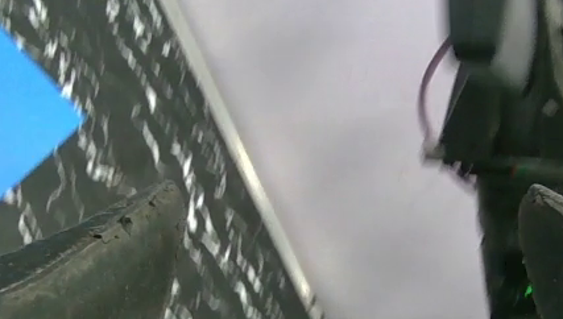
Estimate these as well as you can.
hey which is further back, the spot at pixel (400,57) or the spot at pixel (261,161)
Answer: The spot at pixel (261,161).
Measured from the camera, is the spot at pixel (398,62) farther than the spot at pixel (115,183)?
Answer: Yep.
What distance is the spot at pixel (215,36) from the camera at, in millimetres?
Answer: About 907mm.
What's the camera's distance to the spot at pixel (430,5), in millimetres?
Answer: About 737mm.
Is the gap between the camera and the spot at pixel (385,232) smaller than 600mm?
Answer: Nope.
